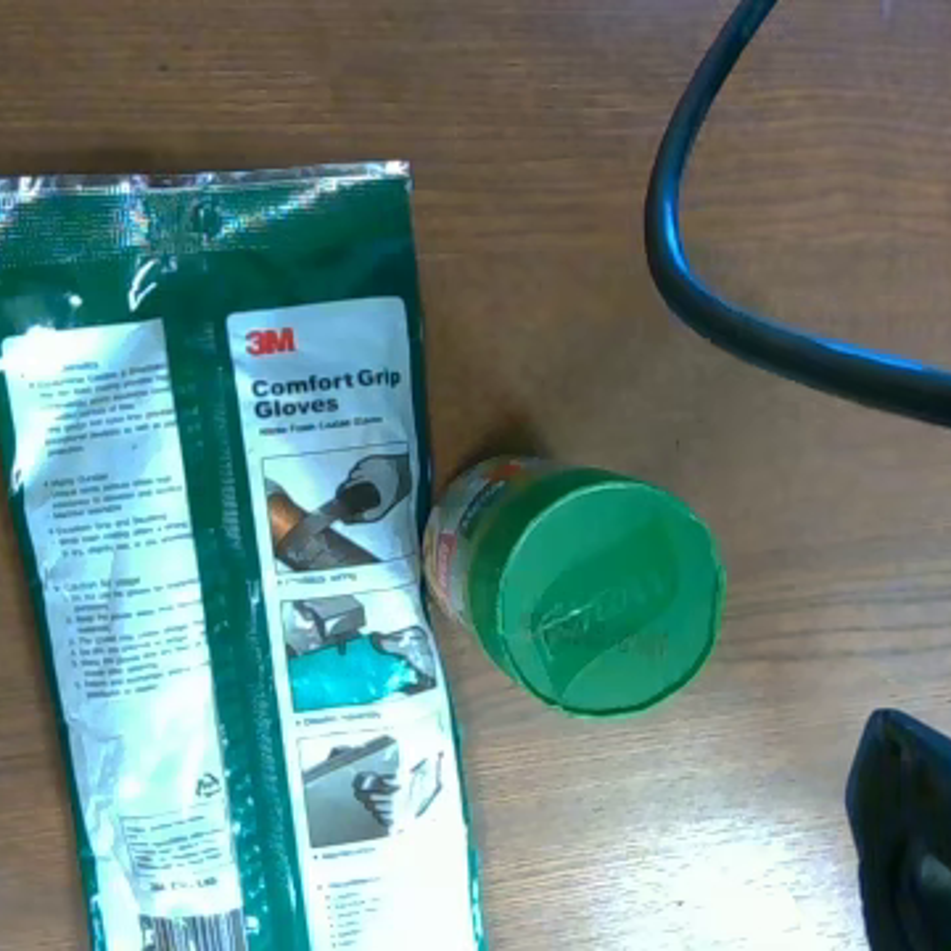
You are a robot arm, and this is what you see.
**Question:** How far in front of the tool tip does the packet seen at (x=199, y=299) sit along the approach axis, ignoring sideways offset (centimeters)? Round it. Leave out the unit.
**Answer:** 20

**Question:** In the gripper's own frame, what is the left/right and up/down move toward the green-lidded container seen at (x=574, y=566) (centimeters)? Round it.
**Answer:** 5 right, 5 down

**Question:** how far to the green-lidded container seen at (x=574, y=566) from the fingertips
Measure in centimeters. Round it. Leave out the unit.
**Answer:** 14

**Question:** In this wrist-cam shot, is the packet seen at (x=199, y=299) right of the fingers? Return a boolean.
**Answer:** False

